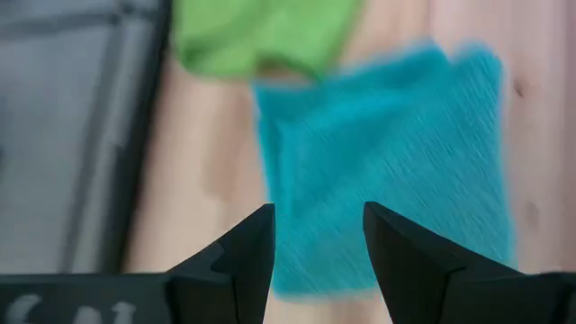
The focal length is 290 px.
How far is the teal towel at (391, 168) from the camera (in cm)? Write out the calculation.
Physical span ≈ 15.6 cm
Edge pixels: (267, 180), (500, 158)
Span in the image = √((500 − 267)² + (180 − 158)²) = 234 px
Distance = focal length × physical span ÷ span in the image = 290 × 15.6 ÷ 234 = 19.3 cm
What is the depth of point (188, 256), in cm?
25.2
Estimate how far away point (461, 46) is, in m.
0.199
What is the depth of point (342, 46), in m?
0.226
